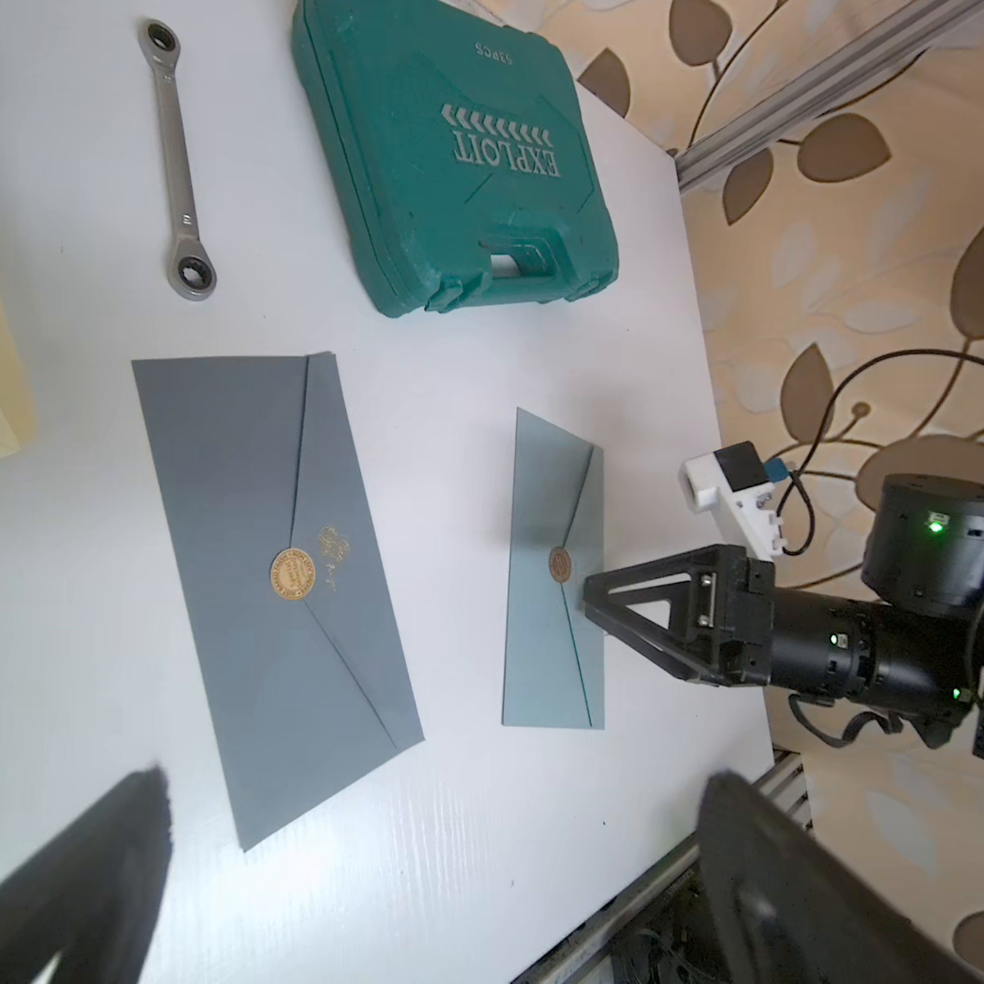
- Width of the envelope at pixel x=249, y=425 greater than 7 cm? True or false?
- true
- As seen in the photo, which lies farther from the camera: the round bronze sticker at pixel x=561, y=565 or the green plastic tool case at pixel x=446, y=107?
- the round bronze sticker
- I'm wondering how far the envelope at pixel x=249, y=425 is from the round bronze sticker at pixel x=561, y=565.
- around 25.7 cm
